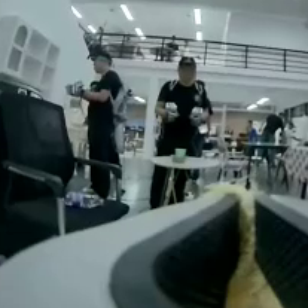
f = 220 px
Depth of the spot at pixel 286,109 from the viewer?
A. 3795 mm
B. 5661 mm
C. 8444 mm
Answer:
B
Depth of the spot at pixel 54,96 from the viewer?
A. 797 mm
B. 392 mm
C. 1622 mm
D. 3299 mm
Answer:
D
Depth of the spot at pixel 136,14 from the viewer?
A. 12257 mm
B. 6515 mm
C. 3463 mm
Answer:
B
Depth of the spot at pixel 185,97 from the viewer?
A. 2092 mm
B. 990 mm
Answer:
A
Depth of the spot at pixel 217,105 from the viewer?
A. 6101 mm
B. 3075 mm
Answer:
A
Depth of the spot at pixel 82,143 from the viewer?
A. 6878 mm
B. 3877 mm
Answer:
B
